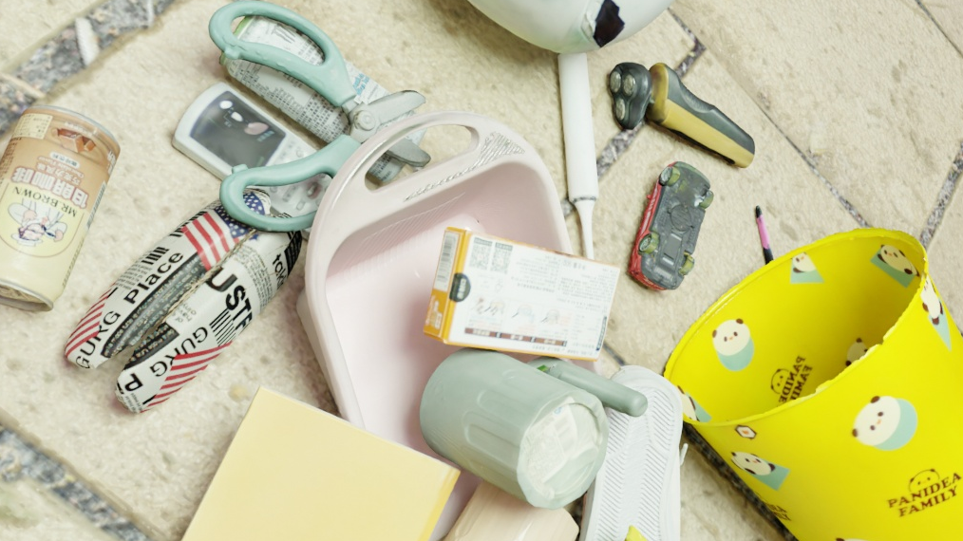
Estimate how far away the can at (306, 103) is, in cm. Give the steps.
Edges: (217, 10), (429, 161)
True size parallel to the image plane ≈ 19.0 cm
Apparent size = √((429 - 217)² + (161 - 10)²) = 260 px
Focal length ≈ 870 px
Distance = focal length · true size / apparent size = 870 · 19.0 / 260 = 63.6 cm
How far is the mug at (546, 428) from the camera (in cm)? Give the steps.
Edges: (432, 372), (604, 458)
True size parallel to the image plane ≈ 12.9 cm
Apparent size = √((604 - 432)² + (458 - 372)²) = 192 px
Distance = focal length · true size / apparent size = 870 · 12.9 / 192 = 58.5 cm
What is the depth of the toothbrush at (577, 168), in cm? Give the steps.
Edges: (572, 53), (587, 257)
True size parallel to the image plane ≈ 17.7 cm
Apparent size = √((587 - 572)² + (257 - 53)²) = 205 px
Distance = focal length · true size / apparent size = 870 · 17.7 / 205 = 75.1 cm
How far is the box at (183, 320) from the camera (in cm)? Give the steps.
Edges: (300, 232), (125, 407)
True size parallel to the image plane ≈ 16.0 cm
Apparent size = √((300 - 125)² + (407 - 232)²) = 247 px
Distance = focal length · true size / apparent size = 870 · 16.0 / 247 = 56.4 cm
